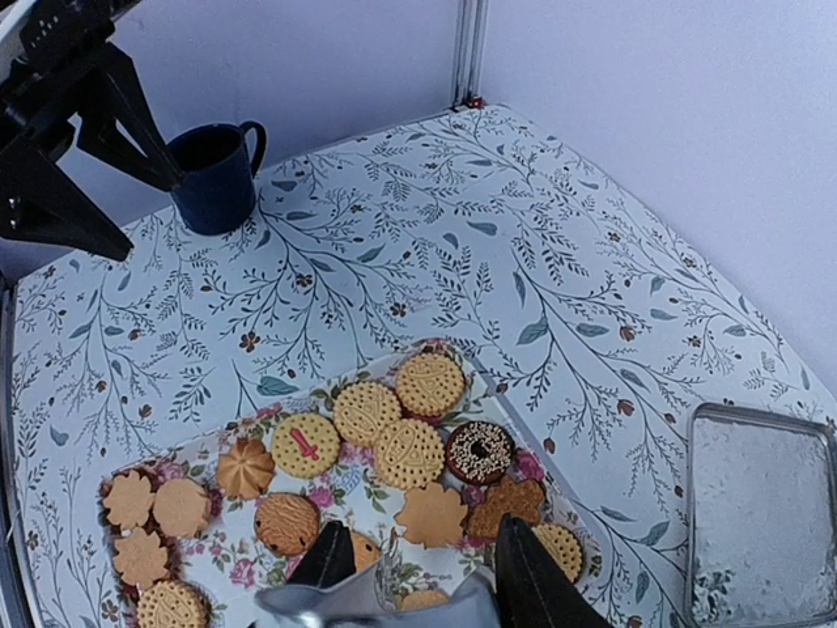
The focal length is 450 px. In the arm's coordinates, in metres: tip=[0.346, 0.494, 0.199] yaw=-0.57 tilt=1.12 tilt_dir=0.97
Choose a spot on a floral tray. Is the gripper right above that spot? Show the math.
Floral tray: at (225, 561)
Where the gripper would land: (412, 587)
Error right in the image ~ -0.120 m
Error up in the image ~ 0.007 m
Image right, in the arm's axes = (cos(yaw), sin(yaw)) = (cos(-0.57), sin(-0.57)) = (0.842, -0.540)
Image up, in the arm's axes = (-sin(yaw), cos(yaw)) = (0.540, 0.842)
Move = error right * image right + error up * image up = -0.120 * (0.842, -0.540) + 0.007 * (0.540, 0.842) = (-0.097, 0.071) m
Target = tip + move = (0.346, 0.494) + (-0.097, 0.071) = (0.249, 0.565) m
Length of the move = sqrt((-0.097)**2 + 0.071**2) = 0.120 m
Lined up (within 0.02 m)? 0.120 >= 0.02, so no
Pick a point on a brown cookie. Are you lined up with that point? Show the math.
Brown cookie: at (285, 516)
Where the gripper would land: (412, 587)
Error right in the image ~ -0.079 m
Error up in the image ~ 0.042 m
Image right, in the arm's axes = (cos(yaw), sin(yaw)) = (cos(-0.57), sin(-0.57)) = (0.842, -0.540)
Image up, in the arm's axes = (-sin(yaw), cos(yaw)) = (0.540, 0.842)
Move = error right * image right + error up * image up = -0.079 * (0.842, -0.540) + 0.042 * (0.540, 0.842) = (-0.044, 0.078) m
Target = tip + move = (0.346, 0.494) + (-0.044, 0.078) = (0.302, 0.572) m
Length of the move = sqrt((-0.044)**2 + 0.078**2) = 0.090 m
Lined up (within 0.02 m)? 0.090 >= 0.02, so no
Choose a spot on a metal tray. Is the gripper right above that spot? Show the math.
Metal tray: at (763, 483)
Where the gripper would land: (412, 587)
Error right in the image ~ 0.289 m
Error up in the image ~ 0.039 m
Image right, in the arm's axes = (cos(yaw), sin(yaw)) = (cos(-0.57), sin(-0.57)) = (0.842, -0.540)
Image up, in the arm's axes = (-sin(yaw), cos(yaw)) = (0.540, 0.842)
Move = error right * image right + error up * image up = 0.289 * (0.842, -0.540) + 0.039 * (0.540, 0.842) = (0.264, -0.123) m
Target = tip + move = (0.346, 0.494) + (0.264, -0.123) = (0.610, 0.371) m
Length of the move = sqrt(0.264**2 + (-0.123)**2) = 0.291 m
Lined up (within 0.02 m)? 0.291 >= 0.02, so no
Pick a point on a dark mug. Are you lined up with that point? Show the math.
Dark mug: at (213, 196)
Where the gripper would land: (412, 587)
Error right in the image ~ -0.186 m
Error up in the image ~ 0.307 m
Image right, in the arm's axes = (cos(yaw), sin(yaw)) = (cos(-0.57), sin(-0.57)) = (0.842, -0.540)
Image up, in the arm's axes = (-sin(yaw), cos(yaw)) = (0.540, 0.842)
Move = error right * image right + error up * image up = -0.186 * (0.842, -0.540) + 0.307 * (0.540, 0.842) = (0.009, 0.359) m
Target = tip + move = (0.346, 0.494) + (0.009, 0.359) = (0.355, 0.853) m
Length of the move = sqrt(0.009**2 + 0.359**2) = 0.359 m
Lined up (within 0.02 m)? 0.359 >= 0.02, so no
